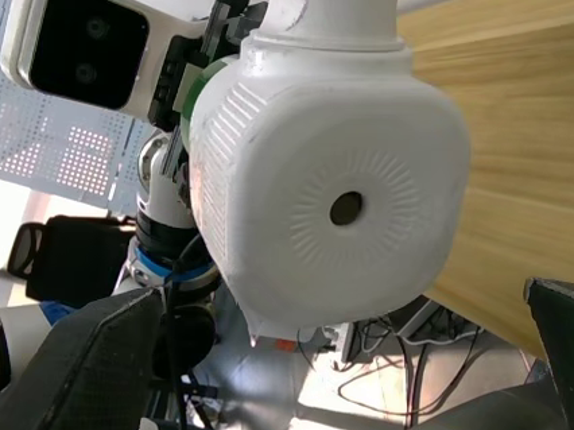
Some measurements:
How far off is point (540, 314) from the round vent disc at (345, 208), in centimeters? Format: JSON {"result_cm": 4.2}
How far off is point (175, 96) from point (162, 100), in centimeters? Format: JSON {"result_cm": 0.5}
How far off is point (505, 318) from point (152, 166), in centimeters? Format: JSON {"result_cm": 27.2}
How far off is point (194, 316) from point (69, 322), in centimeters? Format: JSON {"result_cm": 32.7}
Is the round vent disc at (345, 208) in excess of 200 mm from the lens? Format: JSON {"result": false}
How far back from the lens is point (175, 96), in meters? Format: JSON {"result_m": 0.207}
